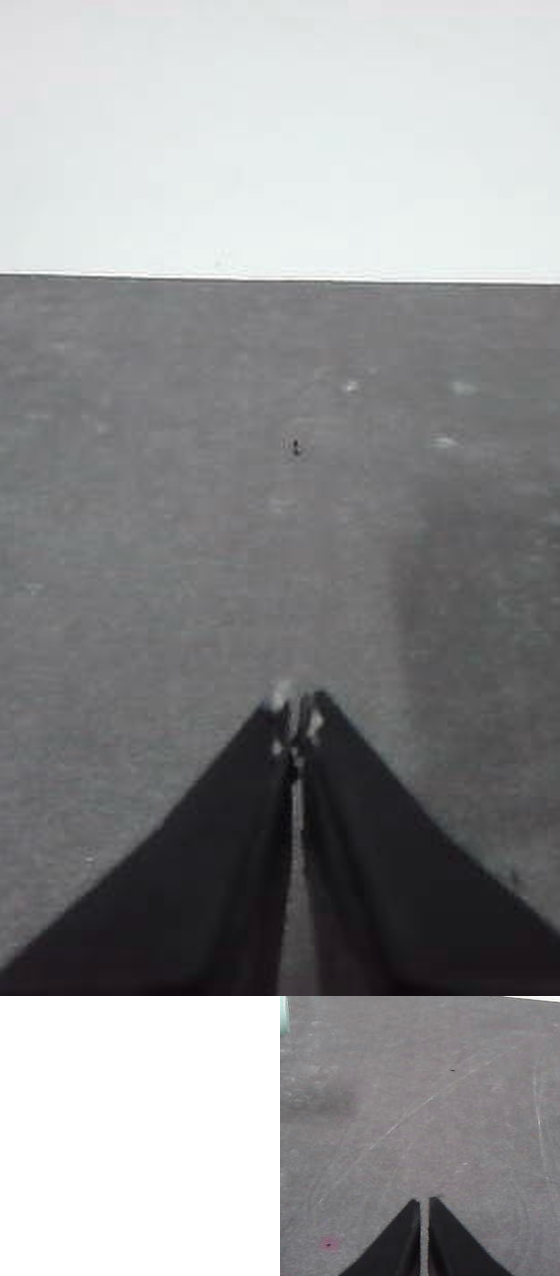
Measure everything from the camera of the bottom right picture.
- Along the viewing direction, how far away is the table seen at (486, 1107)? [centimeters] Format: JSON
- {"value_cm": 40}
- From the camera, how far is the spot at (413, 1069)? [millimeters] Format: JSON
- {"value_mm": 449}
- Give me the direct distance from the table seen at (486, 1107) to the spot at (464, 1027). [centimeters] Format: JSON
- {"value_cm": 20}
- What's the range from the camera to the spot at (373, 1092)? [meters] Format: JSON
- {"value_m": 0.40}
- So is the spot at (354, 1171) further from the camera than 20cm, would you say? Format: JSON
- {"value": true}
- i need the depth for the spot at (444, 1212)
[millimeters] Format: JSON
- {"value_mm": 111}
